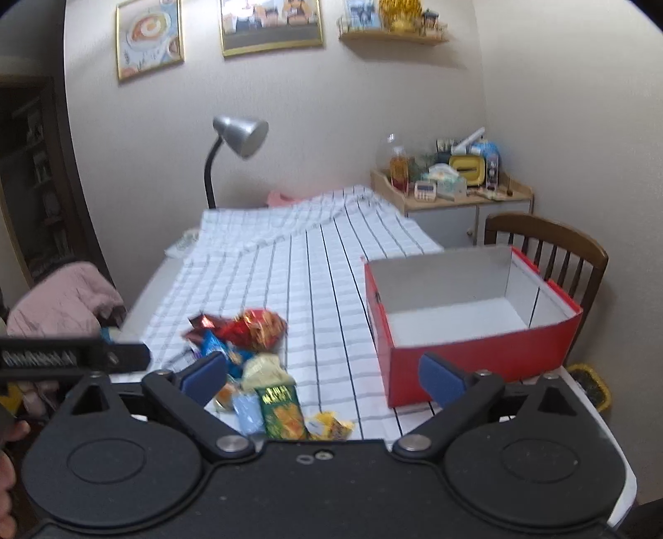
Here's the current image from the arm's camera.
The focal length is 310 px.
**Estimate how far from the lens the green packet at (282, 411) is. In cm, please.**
around 35.1 centimeters

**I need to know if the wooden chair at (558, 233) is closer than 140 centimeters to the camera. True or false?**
true

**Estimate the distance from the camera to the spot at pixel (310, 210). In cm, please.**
around 106.2 centimeters

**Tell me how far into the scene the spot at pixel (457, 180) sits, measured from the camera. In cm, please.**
around 99.7 centimeters

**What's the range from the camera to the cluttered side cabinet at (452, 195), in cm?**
around 102.6 centimeters

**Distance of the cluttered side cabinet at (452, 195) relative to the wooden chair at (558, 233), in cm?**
around 41.2 centimeters

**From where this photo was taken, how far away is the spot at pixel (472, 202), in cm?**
around 101.3 centimeters

